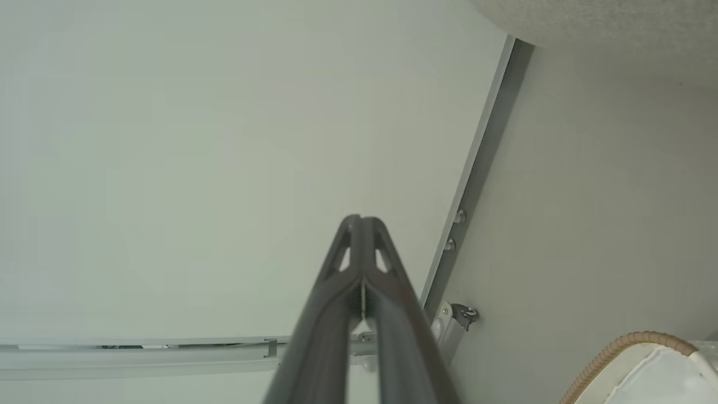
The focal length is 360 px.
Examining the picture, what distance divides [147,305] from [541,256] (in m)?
0.889

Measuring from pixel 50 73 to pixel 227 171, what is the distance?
331mm

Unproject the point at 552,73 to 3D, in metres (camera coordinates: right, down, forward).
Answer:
(0.359, -0.240, 0.656)

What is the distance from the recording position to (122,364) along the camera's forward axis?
0.825 meters

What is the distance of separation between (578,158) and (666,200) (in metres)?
0.158

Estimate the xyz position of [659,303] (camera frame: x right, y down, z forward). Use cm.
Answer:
(38.9, 13.2, 45.8)

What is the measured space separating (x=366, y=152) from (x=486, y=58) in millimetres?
292

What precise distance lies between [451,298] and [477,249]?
18.8 cm

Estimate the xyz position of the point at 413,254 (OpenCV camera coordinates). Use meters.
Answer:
(0.139, 0.133, 0.908)

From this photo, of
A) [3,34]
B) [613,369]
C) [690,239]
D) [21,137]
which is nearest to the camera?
[613,369]

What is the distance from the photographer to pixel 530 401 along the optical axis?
67.6cm

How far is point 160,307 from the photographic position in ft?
2.822

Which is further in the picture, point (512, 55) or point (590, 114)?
point (512, 55)

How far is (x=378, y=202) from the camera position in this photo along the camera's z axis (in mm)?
808

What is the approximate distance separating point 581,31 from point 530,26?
0.070m

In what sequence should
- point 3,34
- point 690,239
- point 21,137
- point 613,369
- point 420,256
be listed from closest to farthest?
point 613,369
point 690,239
point 3,34
point 21,137
point 420,256

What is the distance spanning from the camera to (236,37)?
0.591 meters

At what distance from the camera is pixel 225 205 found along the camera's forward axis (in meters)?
0.746

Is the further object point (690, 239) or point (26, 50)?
point (26, 50)

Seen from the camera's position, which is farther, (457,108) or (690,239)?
(457,108)

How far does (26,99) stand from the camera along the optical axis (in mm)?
573

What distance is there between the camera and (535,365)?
2.191 ft

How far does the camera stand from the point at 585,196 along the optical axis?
0.576 meters
